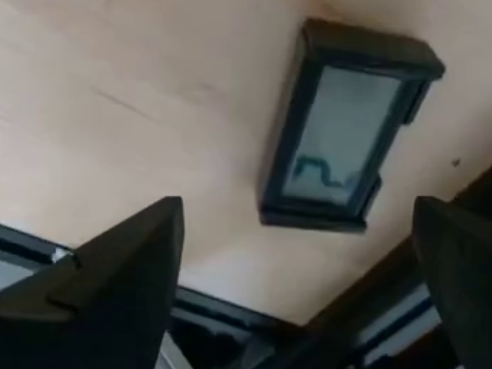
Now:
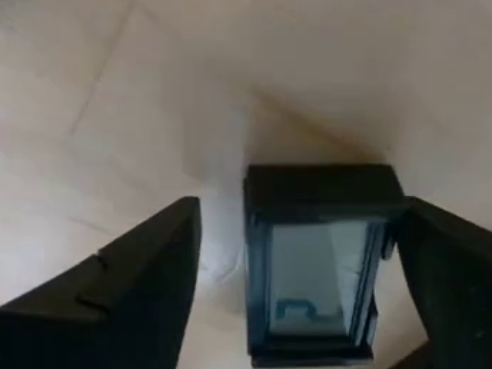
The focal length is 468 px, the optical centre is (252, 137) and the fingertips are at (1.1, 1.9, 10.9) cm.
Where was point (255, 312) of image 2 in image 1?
[276, 168]
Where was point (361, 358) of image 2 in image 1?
[355, 225]
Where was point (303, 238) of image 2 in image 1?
[345, 91]
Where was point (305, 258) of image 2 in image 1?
[338, 115]
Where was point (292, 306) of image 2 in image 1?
[310, 165]
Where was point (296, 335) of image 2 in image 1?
[306, 197]
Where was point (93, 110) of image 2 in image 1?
out of view
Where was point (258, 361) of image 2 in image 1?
[266, 217]
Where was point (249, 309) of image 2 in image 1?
[271, 165]
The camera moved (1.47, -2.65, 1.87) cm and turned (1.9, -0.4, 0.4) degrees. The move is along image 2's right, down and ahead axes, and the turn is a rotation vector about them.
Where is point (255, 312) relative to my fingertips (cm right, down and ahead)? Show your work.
In image 1: (276, 168)
Lens distortion: small
Corrected for the turn = (276, 168) rotated by (-1.9, 0.4, -0.4) degrees = (280, 183)
Parallax in y = 183 - 312 = -129 px
Pixels from centre = 183 - 137 = 46 px
Depth = (focal length * move down - pixels from centre * move ahead) / parallax = (468 * (-2.65) - 46 * 1.87) / (-129) = (-1240.2 - 86.02) / (-129) = -1326.22 / (-129) = 10.3 cm
Right of the camera = (x - centre x) * depth / focal length = (255 - 252) * 10.3 / 468 = 0.1 cm
Down from the camera = (y - centre y) * depth / focal length = (312 - 137) * 10.3 / 468 = 3.9 cm
From the fingertips = (right, down, depth) - fingertips = (0.1, 3.9, 10.3) - (1.1, 1.9, 10.9) = (-1.0, 2.0, -0.6) cm
Between the fingers? maybe
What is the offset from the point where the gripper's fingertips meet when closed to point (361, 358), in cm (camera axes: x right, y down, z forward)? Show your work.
In image 1: (355, 225)
Lens distortion: small
Corrected for the turn = (355, 225) rotated by (-1.9, 0.4, -0.4) degrees = (360, 241)
Parallax in y = 241 - 358 = -117 px
Pixels from centre = 241 - 137 = 104 px
Depth = (focal length * move down - pixels from centre * move ahead) / parallax = (468 * (-2.65) - 104 * 1.87) / (-117) = (-1240.2 - 194.48) / (-117) = -1434.68 / (-117) = 12.3 cm
Right of the camera = (x - centre x) * depth / focal length = (361 - 252) * 12.3 / 468 = 2.9 cm
Down from the camera = (y - centre y) * depth / focal length = (358 - 137) * 12.3 / 468 = 5.8 cm
From the fingertips = (right, down, depth) - fingertips = (2.9, 5.8, 12.3) - (1.1, 1.9, 10.9) = (1.8, 3.9, 1.4) cm
Between the fingers? no
